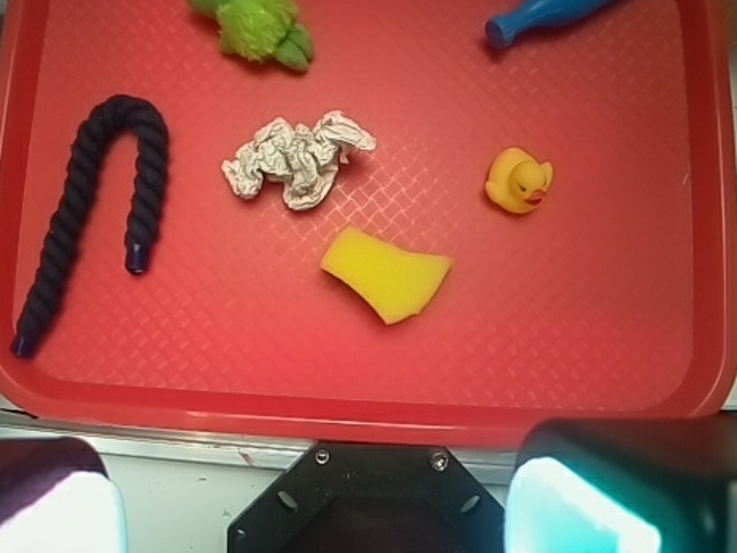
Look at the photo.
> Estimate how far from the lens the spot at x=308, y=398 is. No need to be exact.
28 centimetres
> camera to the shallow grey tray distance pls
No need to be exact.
Shallow grey tray not visible
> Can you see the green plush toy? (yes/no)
Yes
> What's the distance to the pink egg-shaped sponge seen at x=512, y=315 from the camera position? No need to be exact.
Not visible
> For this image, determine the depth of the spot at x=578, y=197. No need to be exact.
31 centimetres
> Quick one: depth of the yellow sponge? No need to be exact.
27 centimetres
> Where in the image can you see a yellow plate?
No yellow plate visible
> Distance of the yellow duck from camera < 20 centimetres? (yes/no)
No
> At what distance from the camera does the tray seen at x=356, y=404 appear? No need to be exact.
28 centimetres
